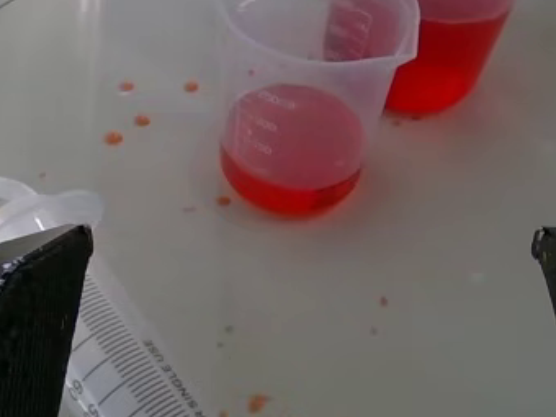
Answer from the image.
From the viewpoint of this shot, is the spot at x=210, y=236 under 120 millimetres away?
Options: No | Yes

No

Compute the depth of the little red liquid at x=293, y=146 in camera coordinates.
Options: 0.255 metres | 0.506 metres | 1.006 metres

0.255 metres

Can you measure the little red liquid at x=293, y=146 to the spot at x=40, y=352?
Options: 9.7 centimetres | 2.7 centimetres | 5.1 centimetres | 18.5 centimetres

18.5 centimetres

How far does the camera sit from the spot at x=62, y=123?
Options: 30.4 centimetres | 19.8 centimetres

30.4 centimetres

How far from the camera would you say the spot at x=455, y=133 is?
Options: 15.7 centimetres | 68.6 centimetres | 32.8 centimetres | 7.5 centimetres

32.8 centimetres

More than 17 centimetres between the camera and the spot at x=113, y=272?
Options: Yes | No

Yes

